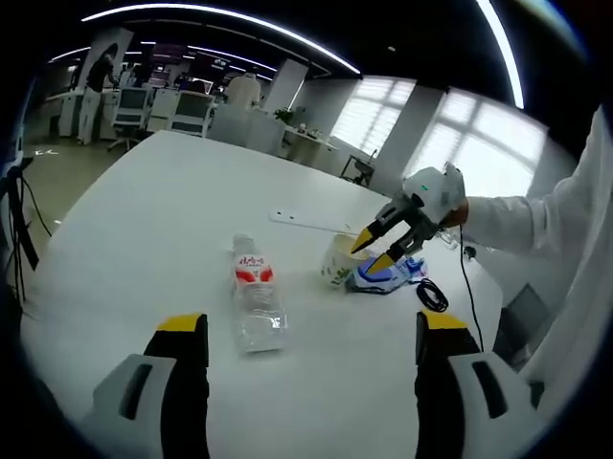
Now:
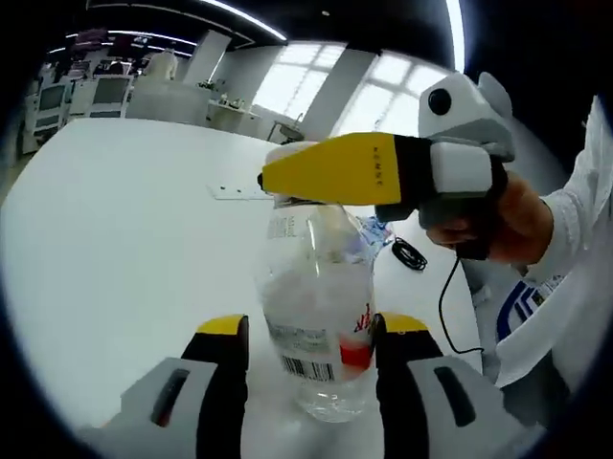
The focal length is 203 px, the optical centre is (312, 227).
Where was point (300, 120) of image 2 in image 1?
[374, 156]
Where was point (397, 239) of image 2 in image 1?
[424, 280]
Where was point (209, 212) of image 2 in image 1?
[263, 229]
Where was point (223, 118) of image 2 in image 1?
[301, 146]
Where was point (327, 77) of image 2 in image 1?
[399, 114]
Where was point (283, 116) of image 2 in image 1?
[359, 150]
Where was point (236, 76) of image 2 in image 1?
[314, 105]
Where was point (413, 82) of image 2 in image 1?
[480, 122]
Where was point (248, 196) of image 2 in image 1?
[298, 223]
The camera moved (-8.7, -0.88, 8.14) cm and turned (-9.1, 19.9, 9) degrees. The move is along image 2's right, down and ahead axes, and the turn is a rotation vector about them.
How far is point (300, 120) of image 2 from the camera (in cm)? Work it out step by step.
Same point in image 1: (374, 156)
Lens distortion: too large to triangulate
Depth by eye ≈ 310.6 cm
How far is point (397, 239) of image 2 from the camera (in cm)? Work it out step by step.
Same point in image 1: (424, 280)
Lens distortion: too large to triangulate
Depth by eye ≈ 52.7 cm
